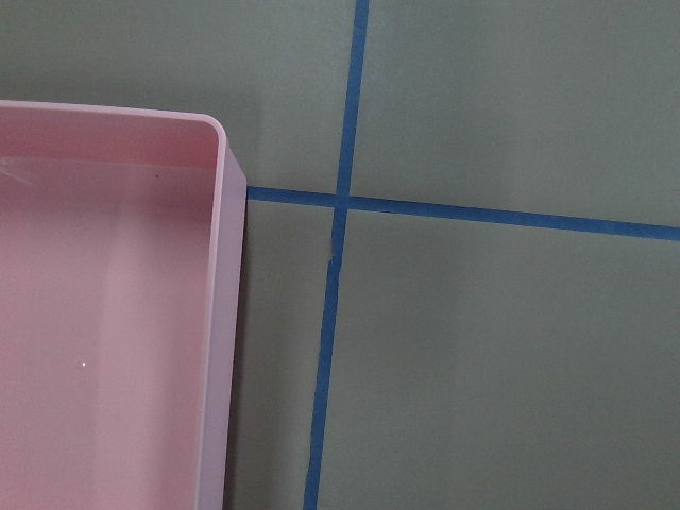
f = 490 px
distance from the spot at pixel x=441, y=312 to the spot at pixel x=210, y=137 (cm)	20.7
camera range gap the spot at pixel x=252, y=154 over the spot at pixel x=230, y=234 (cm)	6.7
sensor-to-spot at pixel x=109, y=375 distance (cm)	36.7
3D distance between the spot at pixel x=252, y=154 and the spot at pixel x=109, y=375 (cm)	19.8
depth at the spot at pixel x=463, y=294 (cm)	37.2
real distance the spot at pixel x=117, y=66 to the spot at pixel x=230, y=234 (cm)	18.3
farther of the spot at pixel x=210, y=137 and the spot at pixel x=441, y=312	spot at pixel x=441, y=312
